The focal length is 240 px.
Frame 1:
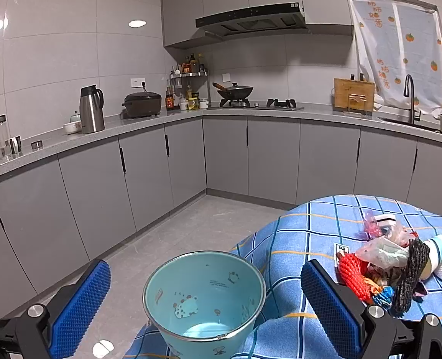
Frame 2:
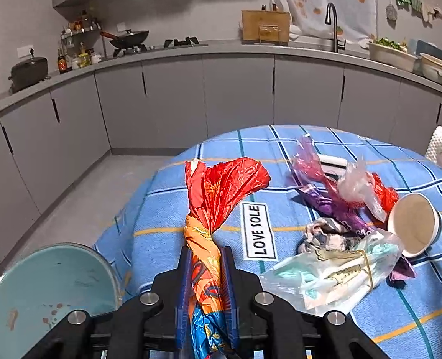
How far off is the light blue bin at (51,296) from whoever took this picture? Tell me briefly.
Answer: Somewhere near 280 millimetres.
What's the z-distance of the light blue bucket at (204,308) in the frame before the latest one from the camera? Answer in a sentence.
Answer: It's roughly 522 millimetres from the lens.
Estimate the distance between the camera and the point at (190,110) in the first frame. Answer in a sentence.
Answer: I'd say 1981 millimetres.
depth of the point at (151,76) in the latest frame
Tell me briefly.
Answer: 1413 millimetres or so.
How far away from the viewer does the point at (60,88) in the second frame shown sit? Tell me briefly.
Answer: Roughly 1145 millimetres from the viewpoint.
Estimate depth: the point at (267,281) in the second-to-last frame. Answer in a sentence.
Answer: The camera is 416 millimetres from the point at (267,281) in the second-to-last frame.
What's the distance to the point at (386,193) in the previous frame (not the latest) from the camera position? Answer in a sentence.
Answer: It's 1365 millimetres away.
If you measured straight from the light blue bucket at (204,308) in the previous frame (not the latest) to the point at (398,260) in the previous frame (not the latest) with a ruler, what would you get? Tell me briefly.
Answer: Looks like 449 millimetres.
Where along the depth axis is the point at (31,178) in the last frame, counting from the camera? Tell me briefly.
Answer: Somewhere near 1012 millimetres.
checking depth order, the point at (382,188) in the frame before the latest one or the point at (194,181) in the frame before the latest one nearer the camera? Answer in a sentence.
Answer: The point at (382,188) in the frame before the latest one is in front.
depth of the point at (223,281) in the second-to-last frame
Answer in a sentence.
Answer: The depth is 497 millimetres.
